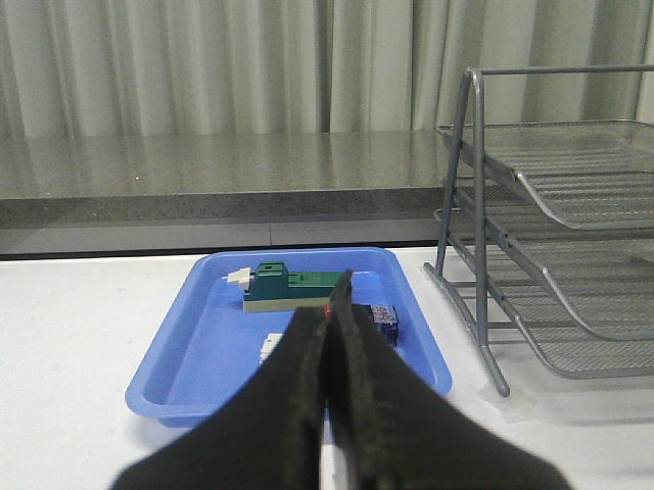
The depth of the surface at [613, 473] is 0.349 meters.
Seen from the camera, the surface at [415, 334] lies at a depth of 0.468 meters.
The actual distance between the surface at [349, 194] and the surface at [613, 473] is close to 0.443 meters.
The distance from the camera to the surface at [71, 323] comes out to 0.540 meters.
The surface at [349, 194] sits 0.701 meters from the camera.
